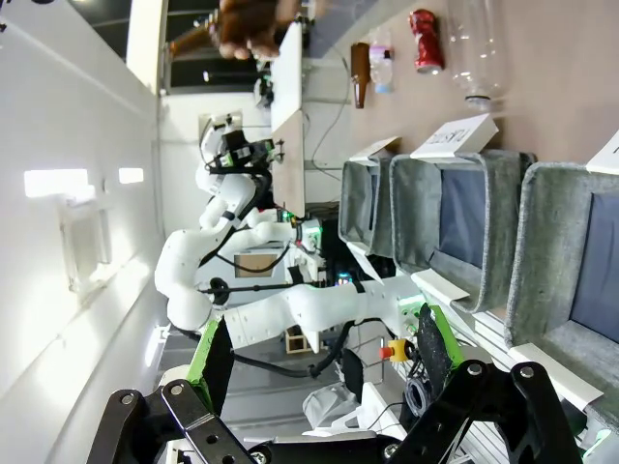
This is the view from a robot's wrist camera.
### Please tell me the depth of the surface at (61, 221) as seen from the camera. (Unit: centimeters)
223.4 centimeters from the camera.

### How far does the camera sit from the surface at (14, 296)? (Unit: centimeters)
About 153.8 centimeters from the camera.

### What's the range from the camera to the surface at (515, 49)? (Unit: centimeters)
Close to 40.4 centimeters.

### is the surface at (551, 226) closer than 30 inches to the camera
yes

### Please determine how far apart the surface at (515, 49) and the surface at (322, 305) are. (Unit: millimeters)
Somewhere around 729 millimeters.

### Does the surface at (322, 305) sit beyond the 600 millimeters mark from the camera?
yes

